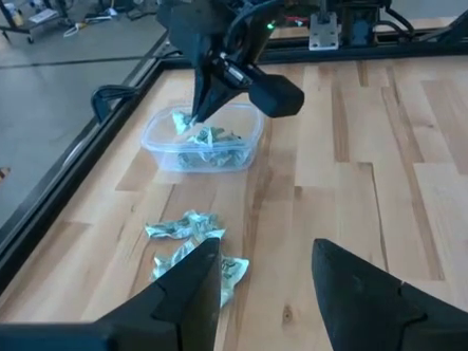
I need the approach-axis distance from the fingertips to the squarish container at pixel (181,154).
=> Around 11.9 in forward.
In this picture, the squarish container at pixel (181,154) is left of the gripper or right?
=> From what I can see, left.
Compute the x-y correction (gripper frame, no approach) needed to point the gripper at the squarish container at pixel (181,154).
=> Move 3.0 in left and 1.6 in down.
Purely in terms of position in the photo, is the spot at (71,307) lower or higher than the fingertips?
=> The spot at (71,307) is lower in the photo.
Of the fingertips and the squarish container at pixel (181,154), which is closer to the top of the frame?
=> The squarish container at pixel (181,154) is closer to the top edge than the fingertips.
